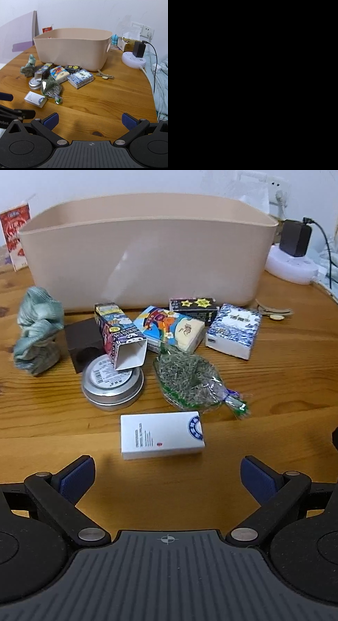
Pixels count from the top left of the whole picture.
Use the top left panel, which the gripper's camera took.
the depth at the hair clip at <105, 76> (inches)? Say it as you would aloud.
twelve inches

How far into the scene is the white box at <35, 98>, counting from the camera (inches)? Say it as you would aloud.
nine inches

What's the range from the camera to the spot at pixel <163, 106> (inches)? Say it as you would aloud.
fourteen inches

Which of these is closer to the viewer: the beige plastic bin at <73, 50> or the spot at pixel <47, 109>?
the spot at pixel <47, 109>

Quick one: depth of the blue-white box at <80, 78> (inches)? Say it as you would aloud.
eleven inches

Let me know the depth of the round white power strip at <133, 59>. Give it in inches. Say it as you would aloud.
fourteen inches

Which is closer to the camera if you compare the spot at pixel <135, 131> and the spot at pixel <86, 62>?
the spot at pixel <135, 131>

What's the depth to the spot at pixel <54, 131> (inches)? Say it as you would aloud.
seven inches

